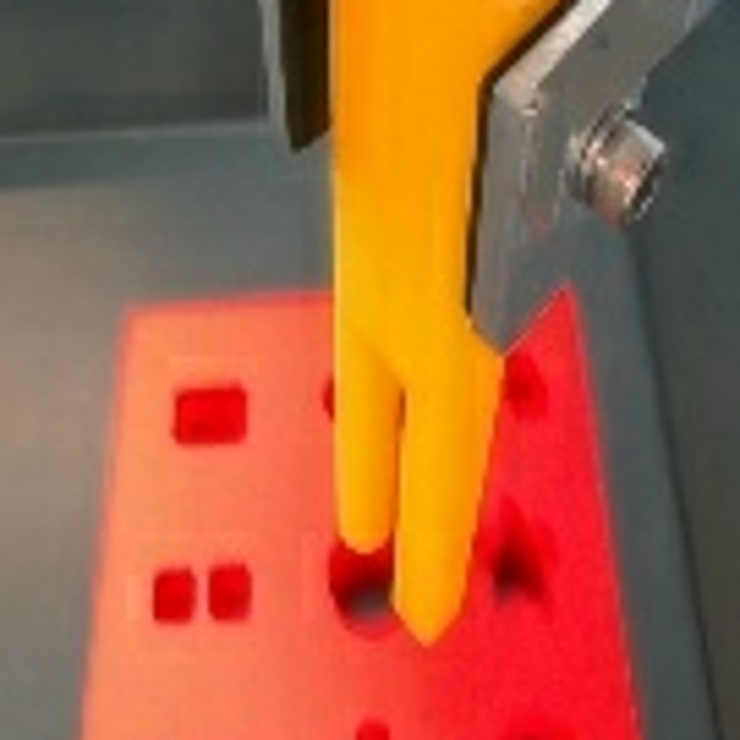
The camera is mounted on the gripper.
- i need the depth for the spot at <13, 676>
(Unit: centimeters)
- 41.9 cm
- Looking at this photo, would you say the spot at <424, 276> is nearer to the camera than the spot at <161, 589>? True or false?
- True
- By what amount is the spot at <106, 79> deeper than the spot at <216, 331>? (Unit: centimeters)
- 11.0 cm
